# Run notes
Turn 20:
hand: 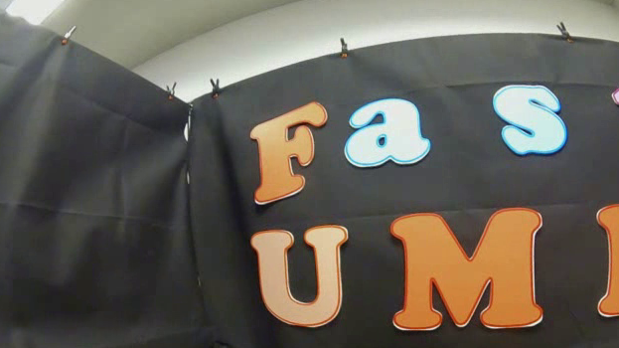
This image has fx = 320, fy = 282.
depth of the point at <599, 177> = 0.54 metres.
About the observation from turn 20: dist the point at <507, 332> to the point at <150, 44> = 2.53 metres.
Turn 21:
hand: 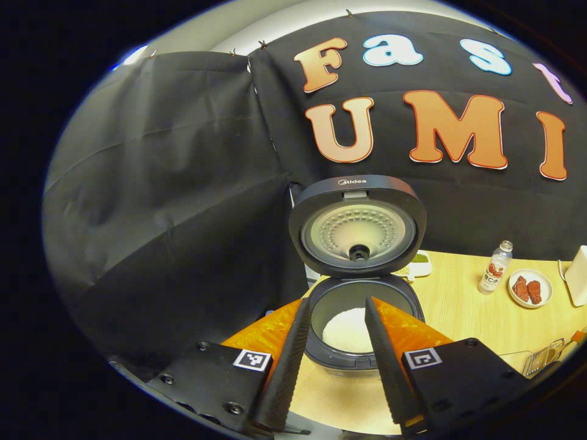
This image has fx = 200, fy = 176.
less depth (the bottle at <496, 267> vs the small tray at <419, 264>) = The bottle.
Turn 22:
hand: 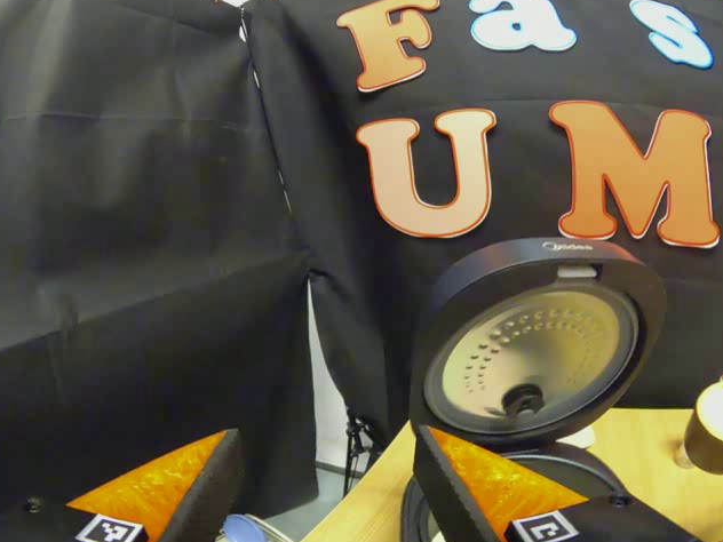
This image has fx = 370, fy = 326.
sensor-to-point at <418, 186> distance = 0.84 metres.
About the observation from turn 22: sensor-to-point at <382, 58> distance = 0.79 metres.
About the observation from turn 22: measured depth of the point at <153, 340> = 0.58 metres.
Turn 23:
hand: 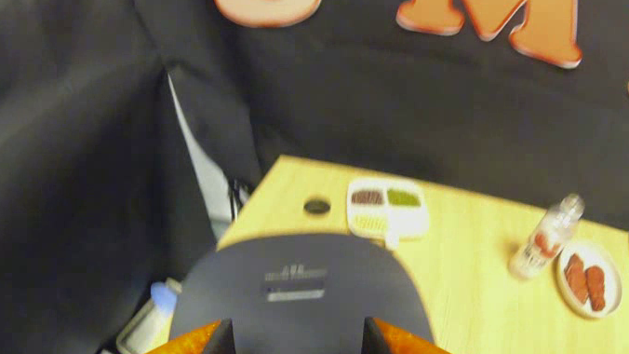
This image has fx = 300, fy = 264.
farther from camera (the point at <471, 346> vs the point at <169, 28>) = The point at <169, 28>.
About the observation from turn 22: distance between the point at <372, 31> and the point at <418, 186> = 0.51 metres.
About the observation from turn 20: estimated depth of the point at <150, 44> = 1.87 metres.
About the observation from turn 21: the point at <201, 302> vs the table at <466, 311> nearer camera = The table at <466, 311>.
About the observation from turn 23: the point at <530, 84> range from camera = 0.44 metres.
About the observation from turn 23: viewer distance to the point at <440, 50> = 0.49 metres.
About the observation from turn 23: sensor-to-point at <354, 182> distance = 0.66 metres.
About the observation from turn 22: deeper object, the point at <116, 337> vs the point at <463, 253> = The point at <463, 253>.
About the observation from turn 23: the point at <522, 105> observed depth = 0.48 metres.
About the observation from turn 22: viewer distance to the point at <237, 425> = 0.81 metres.
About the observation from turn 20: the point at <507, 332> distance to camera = 0.52 metres.
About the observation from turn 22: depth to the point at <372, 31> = 0.78 metres.
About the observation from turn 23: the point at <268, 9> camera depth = 0.57 metres.
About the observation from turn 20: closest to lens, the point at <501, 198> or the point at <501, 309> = The point at <501, 309>.
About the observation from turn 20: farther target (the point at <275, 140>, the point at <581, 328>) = The point at <275, 140>.
